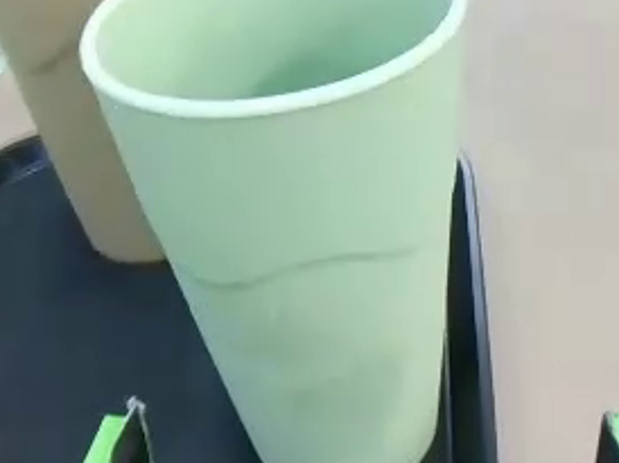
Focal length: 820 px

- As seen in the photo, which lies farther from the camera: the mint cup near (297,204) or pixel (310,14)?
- Pixel (310,14) is more distant.
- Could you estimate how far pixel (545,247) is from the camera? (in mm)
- Roughly 335 mm.
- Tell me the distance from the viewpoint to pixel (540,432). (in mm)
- Somewhere near 270 mm.
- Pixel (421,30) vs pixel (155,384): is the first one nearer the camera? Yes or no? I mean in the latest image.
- Yes
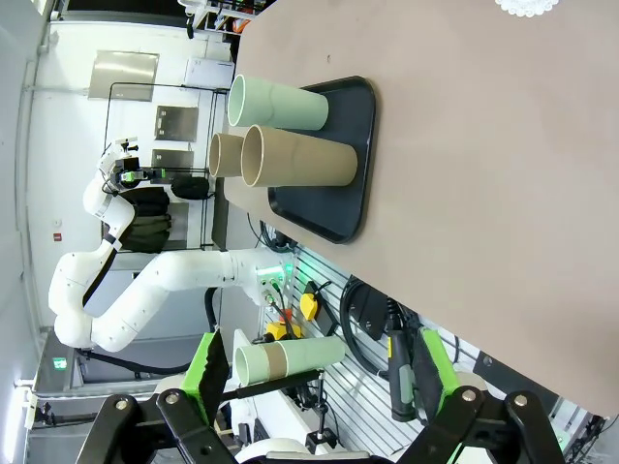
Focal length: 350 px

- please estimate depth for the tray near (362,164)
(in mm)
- 513 mm.
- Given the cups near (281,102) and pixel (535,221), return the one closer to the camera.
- I'd say pixel (535,221).
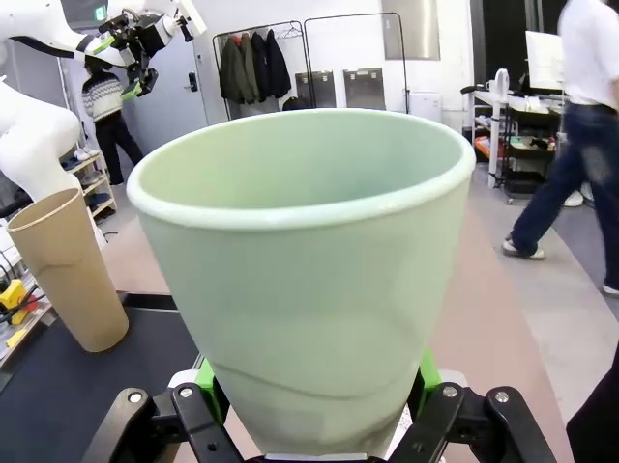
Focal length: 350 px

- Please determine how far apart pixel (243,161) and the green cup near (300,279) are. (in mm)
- Approximately 66 mm.
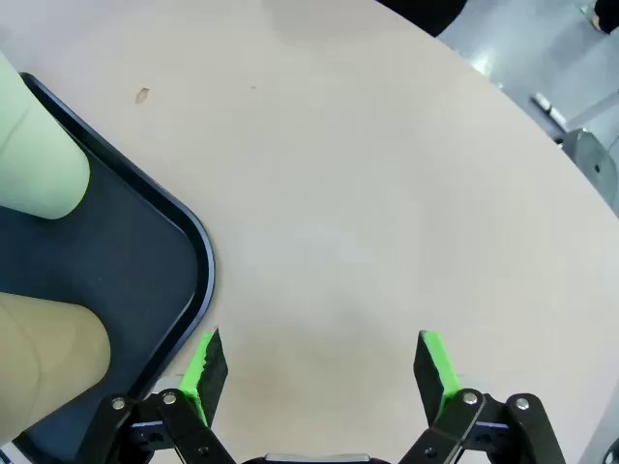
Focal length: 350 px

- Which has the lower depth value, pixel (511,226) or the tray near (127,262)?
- It's the tray near (127,262).
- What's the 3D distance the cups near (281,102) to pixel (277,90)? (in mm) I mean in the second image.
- About 21 mm apart.
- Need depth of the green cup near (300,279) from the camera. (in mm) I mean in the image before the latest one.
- Maybe 59 mm.
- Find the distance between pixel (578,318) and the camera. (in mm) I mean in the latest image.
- Its depth is about 281 mm.
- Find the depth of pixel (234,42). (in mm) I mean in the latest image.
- I'd say 276 mm.
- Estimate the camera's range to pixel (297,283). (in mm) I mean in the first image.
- Around 181 mm.
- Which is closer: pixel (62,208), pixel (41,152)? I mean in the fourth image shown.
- Pixel (41,152) is the nearer one.
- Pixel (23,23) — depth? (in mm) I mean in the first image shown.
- Roughly 267 mm from the viewpoint.
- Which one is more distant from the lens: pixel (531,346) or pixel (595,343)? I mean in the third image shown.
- Probably pixel (595,343).
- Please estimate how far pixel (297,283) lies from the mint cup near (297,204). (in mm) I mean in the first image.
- Approximately 25 mm.
